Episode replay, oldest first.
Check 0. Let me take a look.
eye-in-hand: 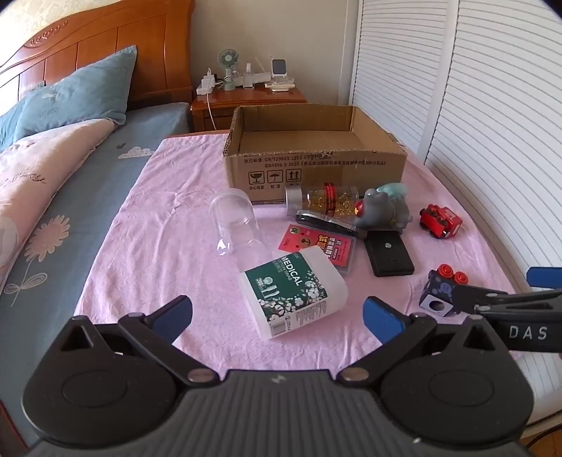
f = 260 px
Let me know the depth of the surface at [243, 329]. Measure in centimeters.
22.9cm, roughly.

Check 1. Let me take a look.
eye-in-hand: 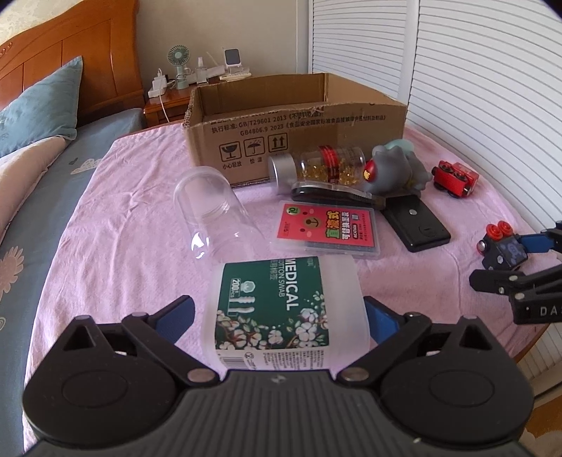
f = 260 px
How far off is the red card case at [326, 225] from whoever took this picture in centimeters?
It's 21.2cm away.

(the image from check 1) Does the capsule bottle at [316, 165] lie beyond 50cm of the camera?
nope

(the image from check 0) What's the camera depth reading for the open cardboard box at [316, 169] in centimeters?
The open cardboard box at [316, 169] sits about 32.7cm away.

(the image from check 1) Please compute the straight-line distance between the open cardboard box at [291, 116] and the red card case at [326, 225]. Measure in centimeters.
Looks like 11.1cm.

